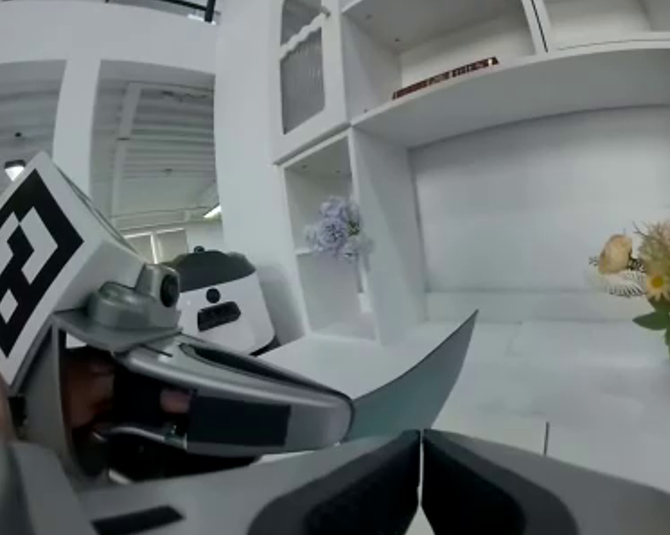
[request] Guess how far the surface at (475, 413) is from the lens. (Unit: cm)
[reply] Its depth is about 29.2 centimetres.
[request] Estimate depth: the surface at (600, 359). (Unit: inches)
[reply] 11.5 inches, roughly.
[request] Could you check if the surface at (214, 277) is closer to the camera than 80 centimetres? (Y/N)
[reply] N
